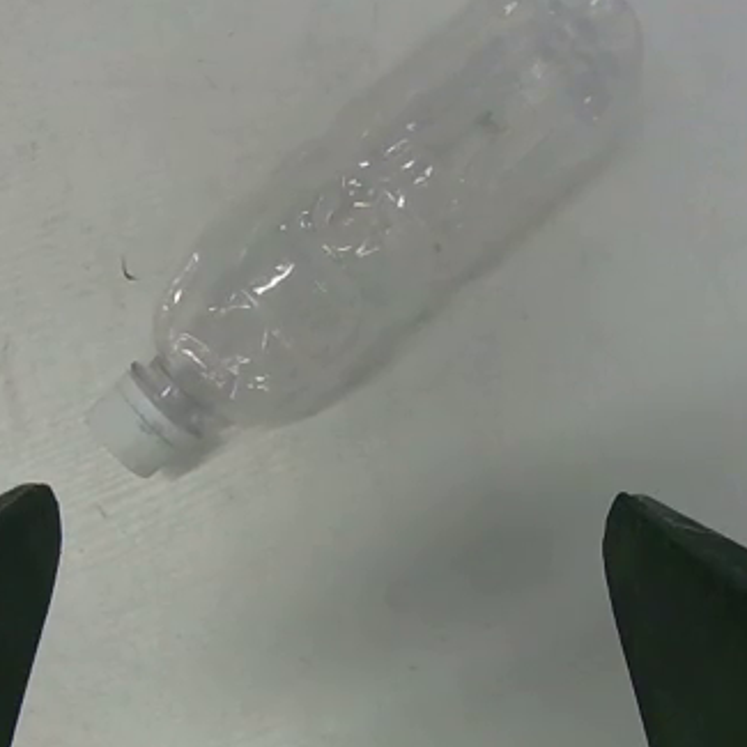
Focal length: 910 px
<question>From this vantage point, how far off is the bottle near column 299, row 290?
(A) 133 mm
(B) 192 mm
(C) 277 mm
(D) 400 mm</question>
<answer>(C) 277 mm</answer>
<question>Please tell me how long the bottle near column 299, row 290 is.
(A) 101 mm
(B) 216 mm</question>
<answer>(B) 216 mm</answer>
